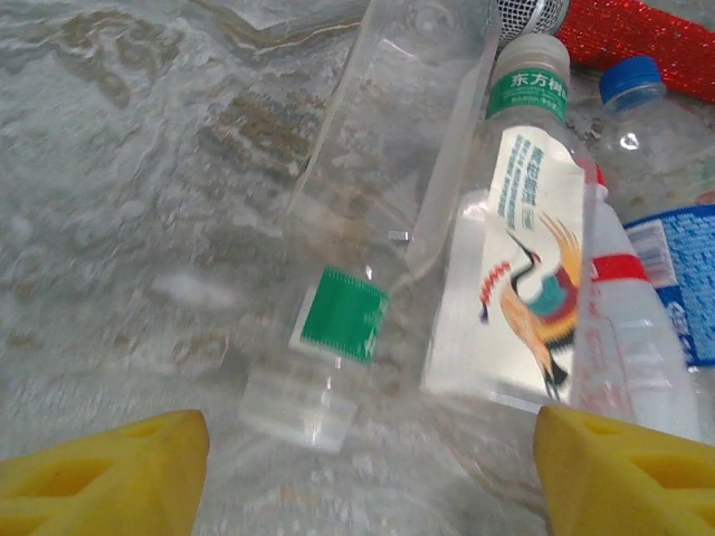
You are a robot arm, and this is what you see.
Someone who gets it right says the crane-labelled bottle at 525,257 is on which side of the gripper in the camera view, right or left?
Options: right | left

right

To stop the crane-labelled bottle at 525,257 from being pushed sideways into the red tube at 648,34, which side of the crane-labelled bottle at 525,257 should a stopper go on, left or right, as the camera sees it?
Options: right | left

right

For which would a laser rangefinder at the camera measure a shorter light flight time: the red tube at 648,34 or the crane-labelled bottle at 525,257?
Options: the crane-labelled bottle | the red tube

the crane-labelled bottle

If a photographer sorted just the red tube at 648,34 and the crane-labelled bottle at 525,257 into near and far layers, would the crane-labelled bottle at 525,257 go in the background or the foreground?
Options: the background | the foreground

the foreground

